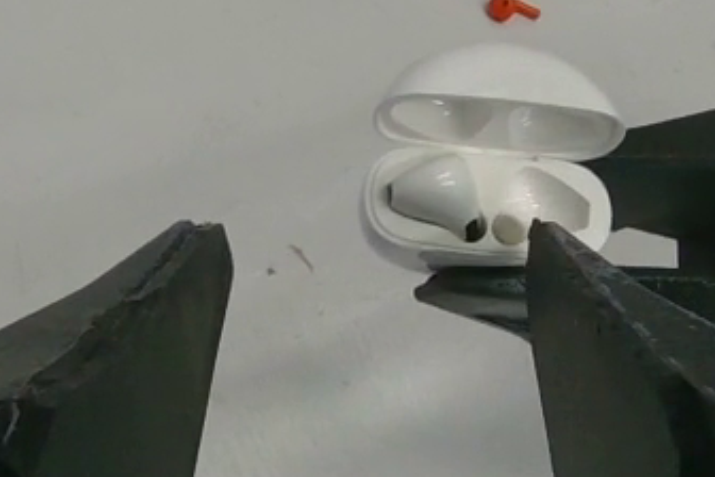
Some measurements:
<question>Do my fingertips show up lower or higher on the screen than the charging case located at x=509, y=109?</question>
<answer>lower</answer>
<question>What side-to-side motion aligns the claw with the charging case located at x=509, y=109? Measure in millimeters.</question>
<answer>right by 25 mm</answer>
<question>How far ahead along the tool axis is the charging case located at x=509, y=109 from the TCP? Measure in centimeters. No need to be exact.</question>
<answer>about 2 cm</answer>
